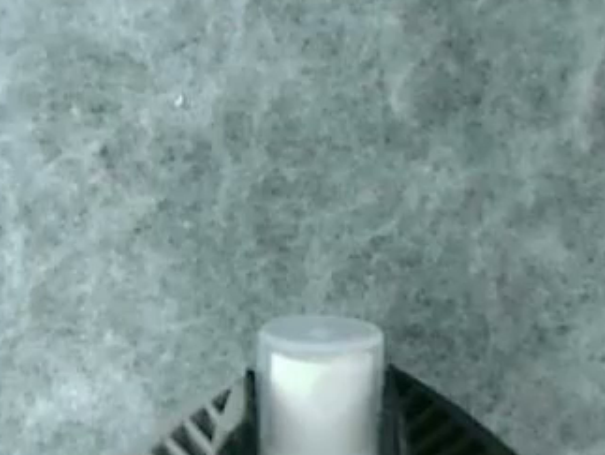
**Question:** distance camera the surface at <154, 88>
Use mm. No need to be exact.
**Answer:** roughly 119 millimeters

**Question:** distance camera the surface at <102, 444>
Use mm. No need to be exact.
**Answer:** roughly 124 millimeters

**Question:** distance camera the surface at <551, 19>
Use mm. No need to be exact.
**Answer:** roughly 116 millimeters

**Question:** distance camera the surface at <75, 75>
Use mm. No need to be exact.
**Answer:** roughly 120 millimeters

